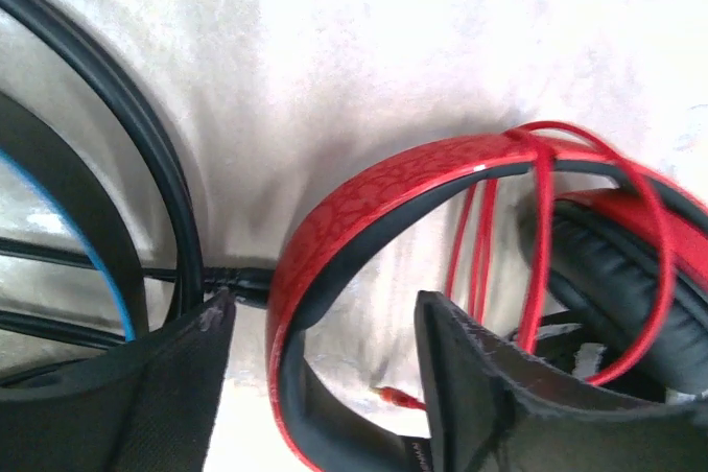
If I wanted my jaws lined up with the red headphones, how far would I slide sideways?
Right 9.8 centimeters

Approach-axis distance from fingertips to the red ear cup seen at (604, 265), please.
1.3 centimeters

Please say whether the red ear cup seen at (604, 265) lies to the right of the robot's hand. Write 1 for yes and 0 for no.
1

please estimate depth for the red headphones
15.4 centimeters

